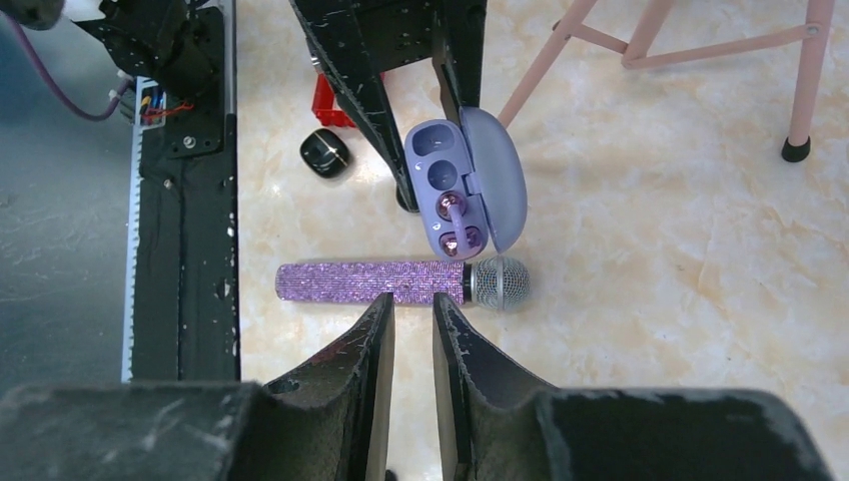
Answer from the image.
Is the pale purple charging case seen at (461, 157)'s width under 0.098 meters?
Yes
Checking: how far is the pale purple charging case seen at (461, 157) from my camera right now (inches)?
7.4 inches
